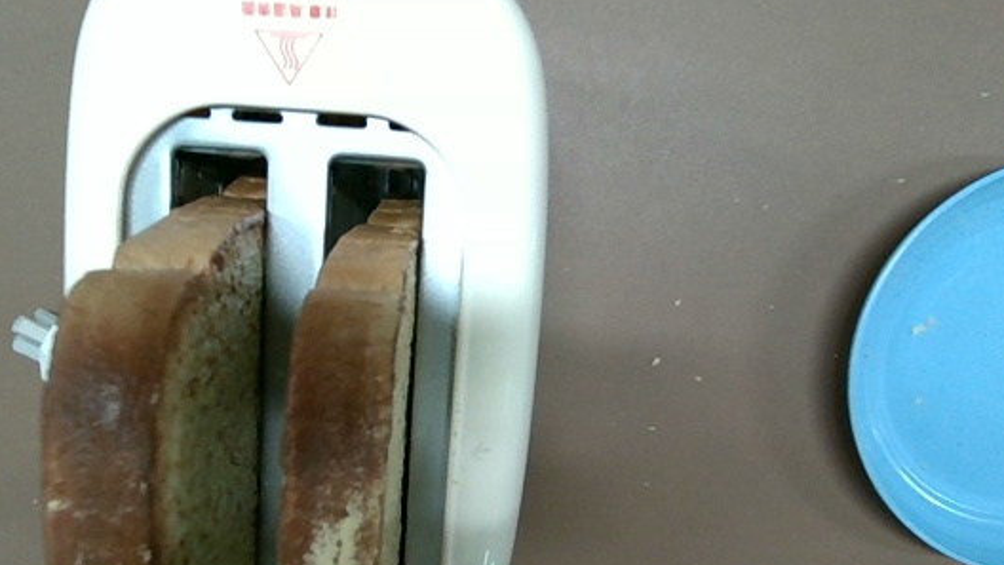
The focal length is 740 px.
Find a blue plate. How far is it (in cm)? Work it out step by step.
Position in the image: (972, 343)
Opposite edges: (970, 187), (970, 564)
Apparent size = 564 − 187 = 377 px
Physical size ≈ 17.8 cm
Depth = focal length × physical size ÷ apparent size = 740 × 17.8 ÷ 377 = 34.9 cm
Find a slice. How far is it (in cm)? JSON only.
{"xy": [352, 352], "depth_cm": 13.0}
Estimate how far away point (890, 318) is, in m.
0.340
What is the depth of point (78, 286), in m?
0.135
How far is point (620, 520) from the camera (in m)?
0.367
